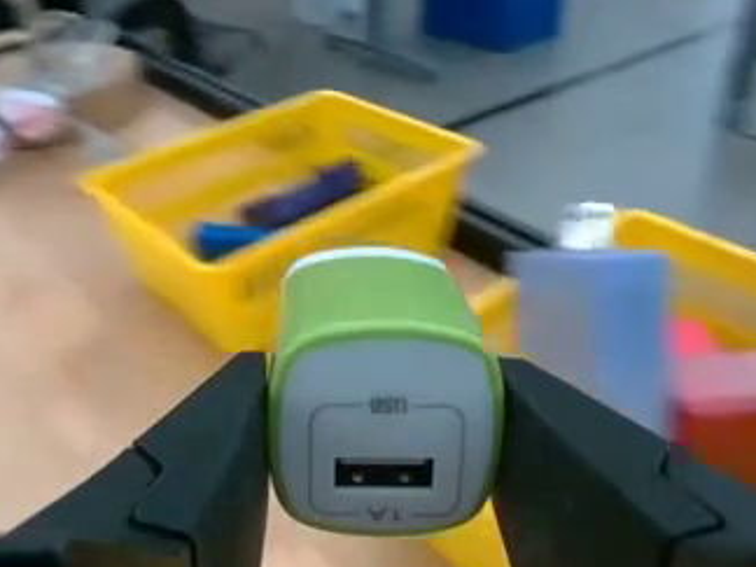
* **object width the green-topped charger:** 2.8 centimeters
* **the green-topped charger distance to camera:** 9.1 centimeters
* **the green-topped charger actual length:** 4.1 centimeters
